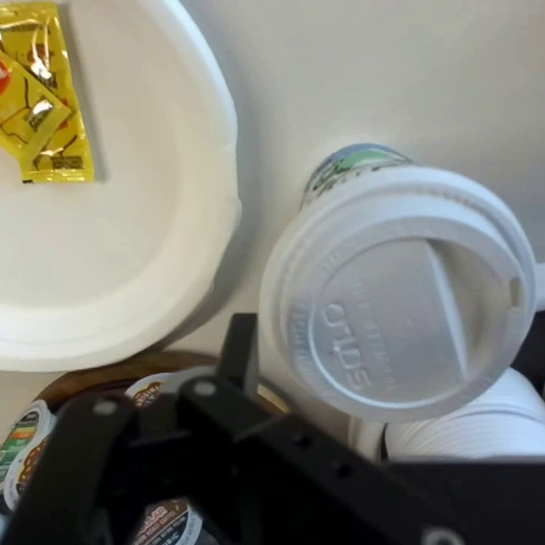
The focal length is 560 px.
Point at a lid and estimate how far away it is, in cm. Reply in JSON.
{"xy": [397, 311], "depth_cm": 16.7}
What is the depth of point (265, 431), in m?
0.094
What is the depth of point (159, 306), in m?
0.292
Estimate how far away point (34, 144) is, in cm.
25.9
